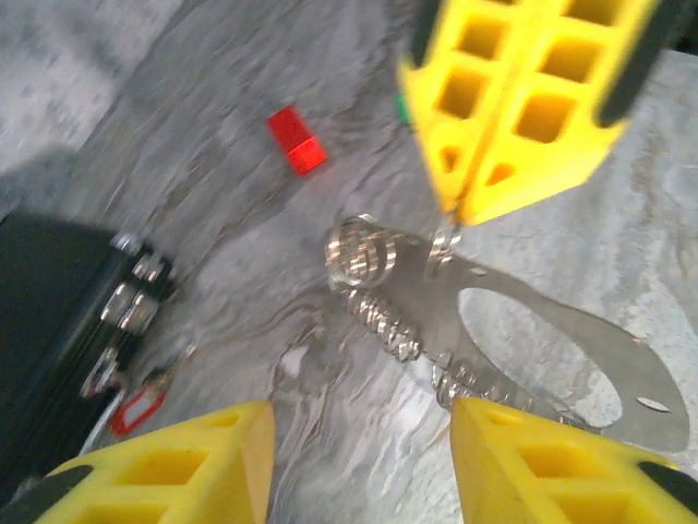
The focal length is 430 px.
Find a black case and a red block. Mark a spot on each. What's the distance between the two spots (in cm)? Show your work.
Black case: pixel (83, 289), depth ≈ 31.6 cm
Red block: pixel (301, 147), depth ≈ 36.9 cm
Gap across the image ≈ 19.6 cm
Depth gap = 36.9 − 31.6 = 5.3 cm
Straight-line distance = √(gap across the image² + depth gap²) = √(19.6² + 5.3²) = 20.3 cm
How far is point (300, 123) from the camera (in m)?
0.381
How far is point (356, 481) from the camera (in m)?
0.249
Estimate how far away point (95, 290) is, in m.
0.314
